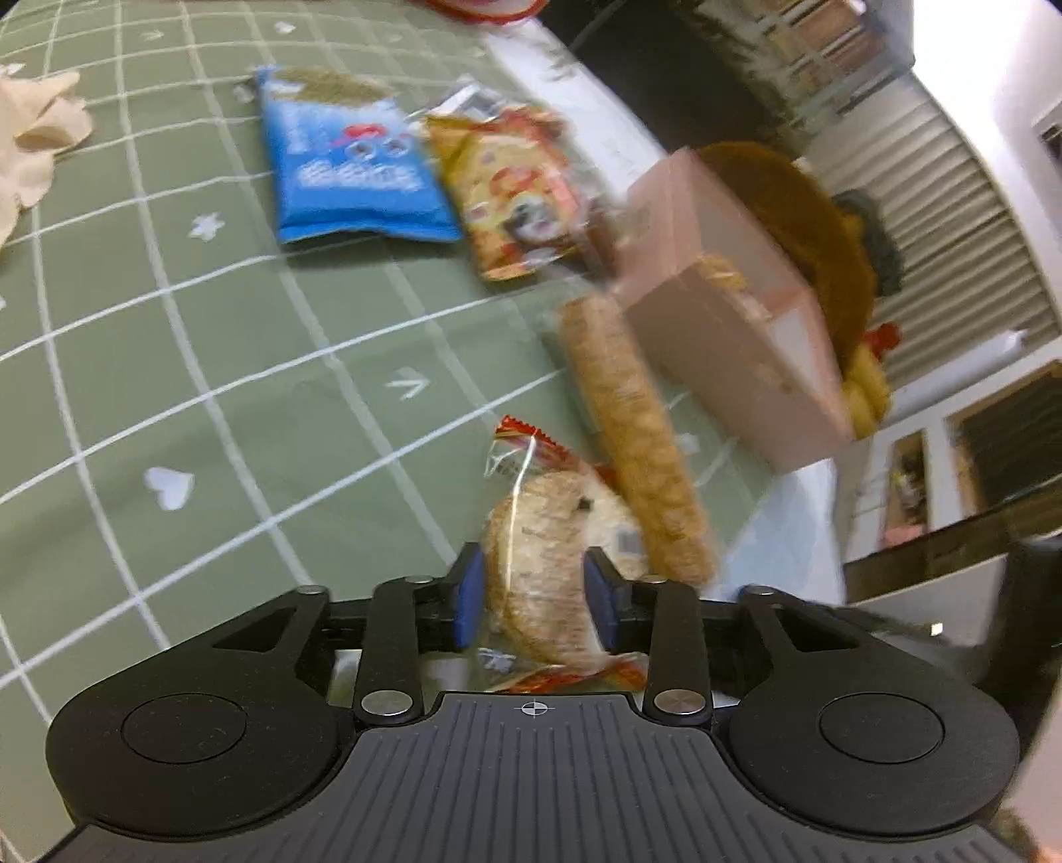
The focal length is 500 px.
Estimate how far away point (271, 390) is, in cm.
15.4
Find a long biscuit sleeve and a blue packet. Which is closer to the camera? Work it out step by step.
Long biscuit sleeve: at (614, 379), depth ≈ 22.5 cm
Blue packet: at (348, 163), depth ≈ 19.4 cm
Compare the depths: 19.4 < 22.5
Closer to the camera: blue packet
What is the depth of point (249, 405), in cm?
14.7
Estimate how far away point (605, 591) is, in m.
0.110
